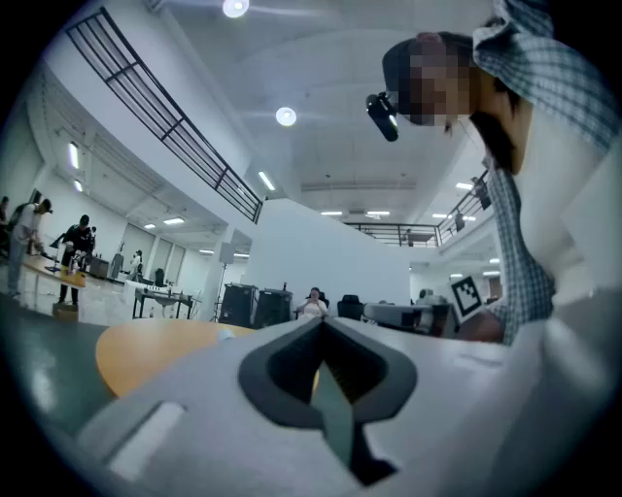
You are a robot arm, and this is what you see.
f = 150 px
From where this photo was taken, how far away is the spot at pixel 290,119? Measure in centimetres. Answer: About 252.1 centimetres
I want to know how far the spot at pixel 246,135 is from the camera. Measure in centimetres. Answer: About 281.1 centimetres
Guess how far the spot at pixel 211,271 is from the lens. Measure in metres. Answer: About 2.420 metres
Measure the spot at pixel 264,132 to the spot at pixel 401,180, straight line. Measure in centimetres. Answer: About 448.5 centimetres
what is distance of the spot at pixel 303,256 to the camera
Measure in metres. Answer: About 2.960 metres
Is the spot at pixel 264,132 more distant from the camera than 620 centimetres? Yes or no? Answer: No
